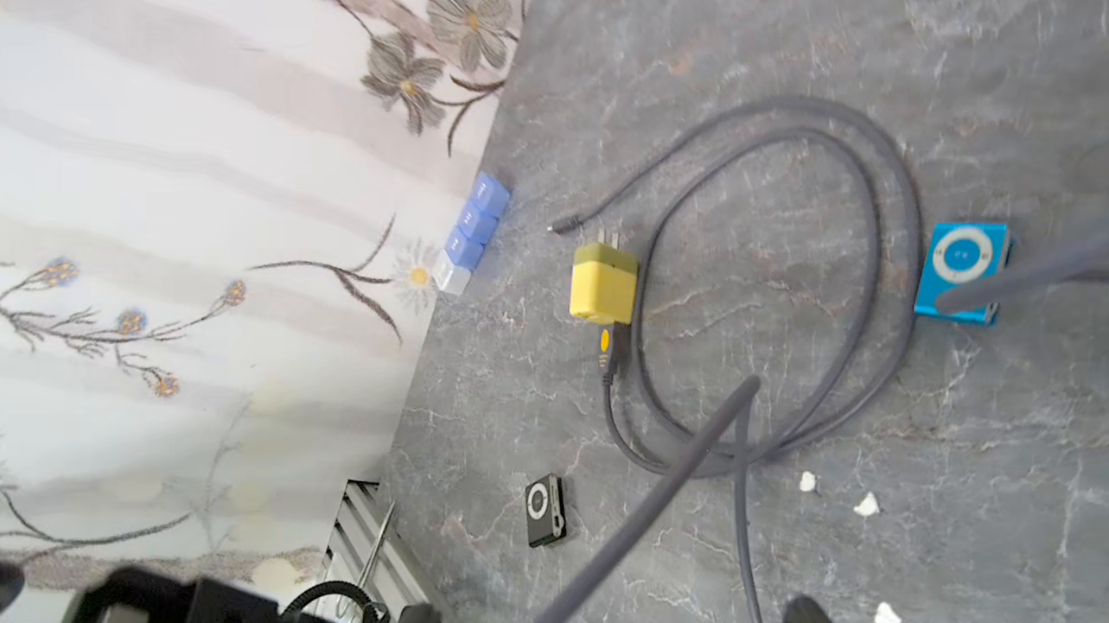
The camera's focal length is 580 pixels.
Q: Determine the physical width of the yellow charger. Measure in millimetres. Answer in a sentence.
A: Side to side, the width of the yellow charger is about 45 millimeters.
Q: At what distance from the camera does the yellow charger appear in millimetres? Answer in a sentence.
A: The yellow charger sits 393 millimeters from the camera.
